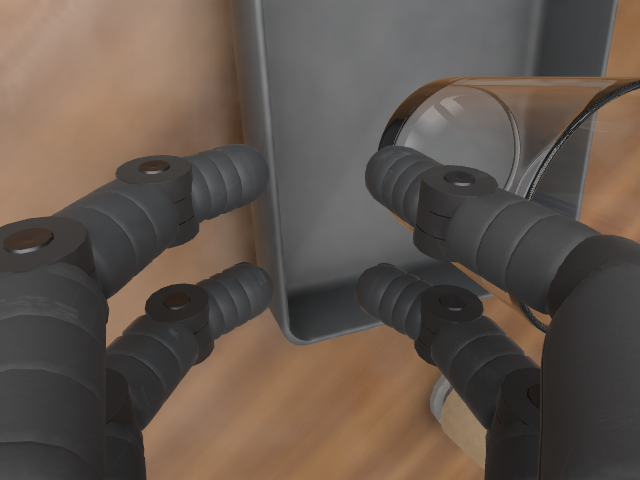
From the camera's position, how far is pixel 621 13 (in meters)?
0.23

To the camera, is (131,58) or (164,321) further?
(131,58)

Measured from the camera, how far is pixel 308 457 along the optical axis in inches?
10.32

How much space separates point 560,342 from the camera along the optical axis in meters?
0.07

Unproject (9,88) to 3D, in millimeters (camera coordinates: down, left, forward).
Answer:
(-49, 100, 157)

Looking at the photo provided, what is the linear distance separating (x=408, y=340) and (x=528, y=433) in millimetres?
167

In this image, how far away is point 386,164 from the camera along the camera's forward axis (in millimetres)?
116

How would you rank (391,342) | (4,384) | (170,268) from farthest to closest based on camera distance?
(391,342)
(170,268)
(4,384)

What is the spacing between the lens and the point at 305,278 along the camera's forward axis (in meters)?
0.22

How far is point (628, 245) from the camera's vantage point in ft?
0.26

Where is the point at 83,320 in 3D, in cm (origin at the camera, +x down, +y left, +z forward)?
(1.1, 3.3, 6.7)

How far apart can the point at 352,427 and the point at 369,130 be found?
16.1cm

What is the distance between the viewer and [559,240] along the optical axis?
8.3 cm

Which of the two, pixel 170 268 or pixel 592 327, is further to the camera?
pixel 170 268

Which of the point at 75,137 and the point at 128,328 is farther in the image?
the point at 75,137

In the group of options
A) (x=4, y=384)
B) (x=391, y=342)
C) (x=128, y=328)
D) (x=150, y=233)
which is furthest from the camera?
(x=391, y=342)

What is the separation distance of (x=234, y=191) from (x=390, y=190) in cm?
3.7

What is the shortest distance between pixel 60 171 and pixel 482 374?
0.15m

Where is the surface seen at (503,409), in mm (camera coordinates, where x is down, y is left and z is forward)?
(35, -37, 99)

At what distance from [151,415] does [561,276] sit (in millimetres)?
87

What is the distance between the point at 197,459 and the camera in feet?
0.78

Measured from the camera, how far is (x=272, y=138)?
15.3cm

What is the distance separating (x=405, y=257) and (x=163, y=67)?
0.14m
